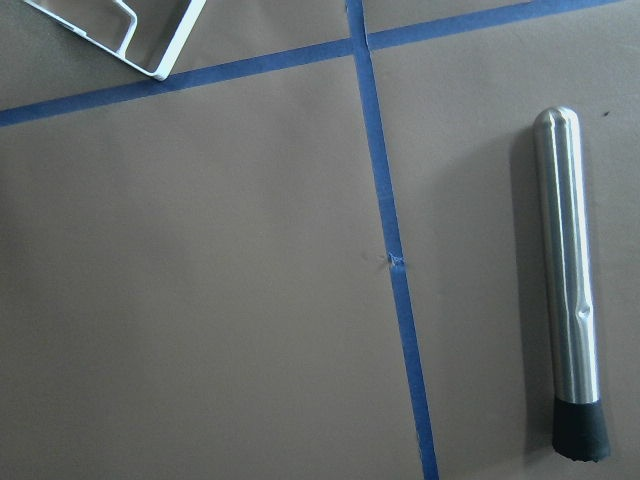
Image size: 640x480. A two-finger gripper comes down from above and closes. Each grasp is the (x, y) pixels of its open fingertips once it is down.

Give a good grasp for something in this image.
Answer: [[524, 287], [600, 280]]

